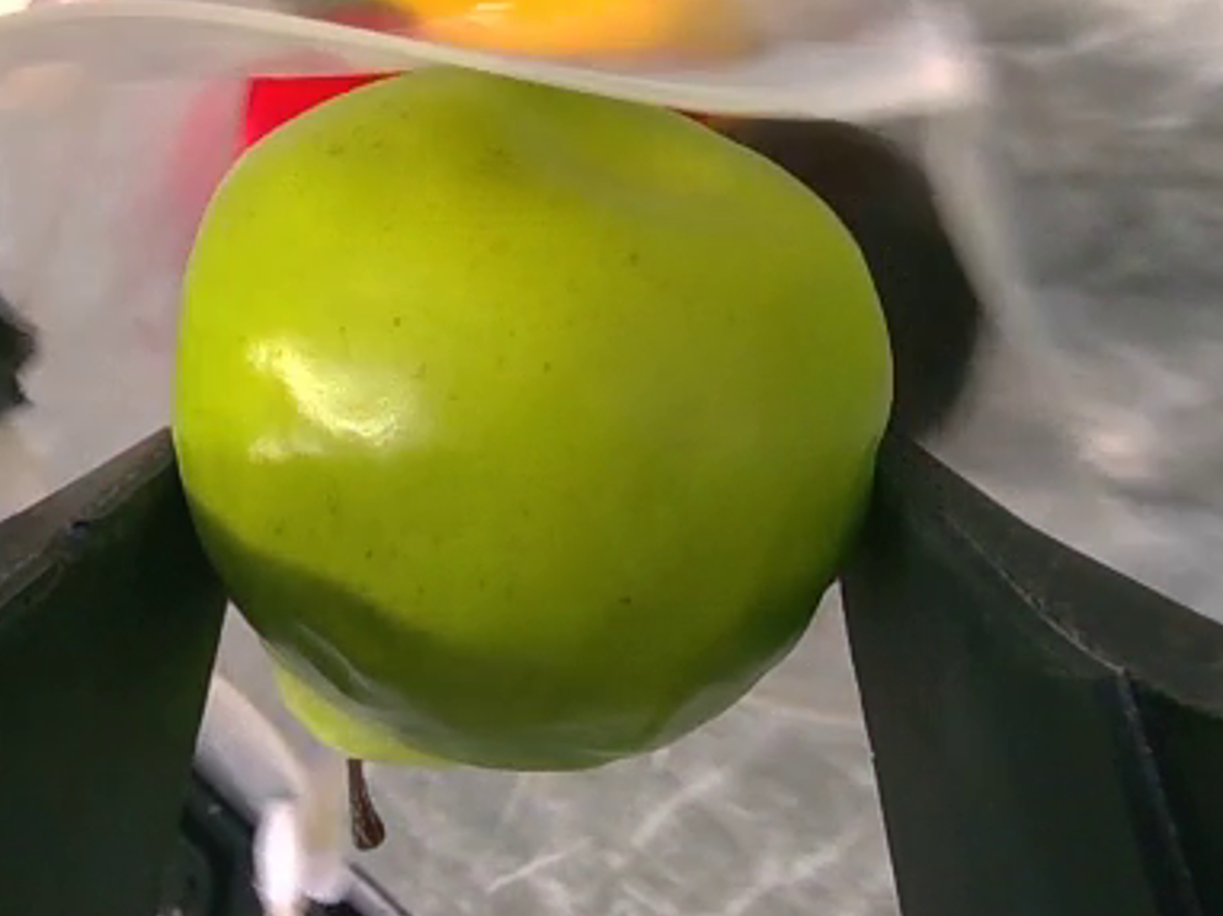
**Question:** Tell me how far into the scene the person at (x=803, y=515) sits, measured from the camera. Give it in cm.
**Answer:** I can't answer that: there isn't a person in the photo.

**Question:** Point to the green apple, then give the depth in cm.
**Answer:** (x=529, y=363), 10.0 cm

